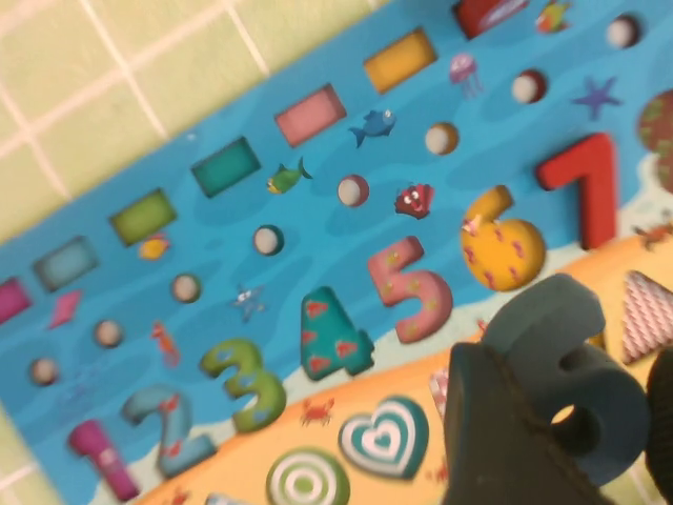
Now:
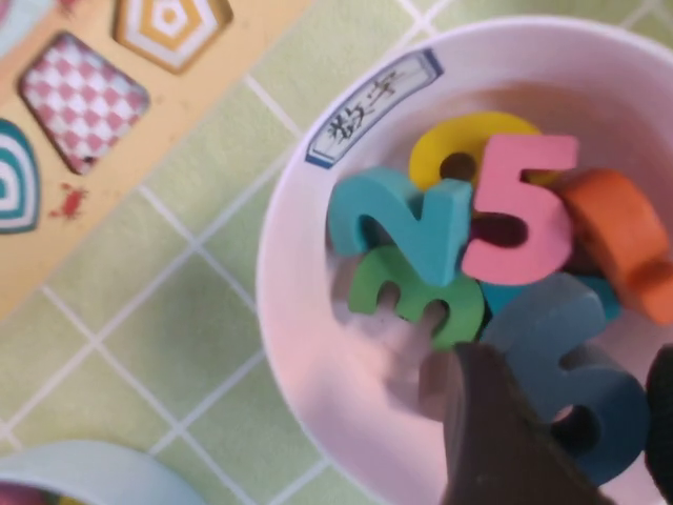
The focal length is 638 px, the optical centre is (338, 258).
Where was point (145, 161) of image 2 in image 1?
hidden
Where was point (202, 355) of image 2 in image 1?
out of view
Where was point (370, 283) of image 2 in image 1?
out of view
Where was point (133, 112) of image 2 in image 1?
hidden
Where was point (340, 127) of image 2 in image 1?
out of view
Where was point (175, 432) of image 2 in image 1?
out of view
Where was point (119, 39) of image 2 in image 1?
hidden
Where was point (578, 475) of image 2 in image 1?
on the gripper
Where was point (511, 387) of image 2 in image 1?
on the gripper
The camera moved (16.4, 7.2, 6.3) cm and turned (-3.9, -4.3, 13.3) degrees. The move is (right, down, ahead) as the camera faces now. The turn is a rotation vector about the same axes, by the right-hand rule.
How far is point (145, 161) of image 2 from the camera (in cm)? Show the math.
Same point in image 1: hidden, so can't triangulate
Estimated depth ≈ 20.5 cm
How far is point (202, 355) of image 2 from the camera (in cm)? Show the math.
Same point in image 1: out of view, so can't triangulate
Estimated depth ≈ 21.4 cm
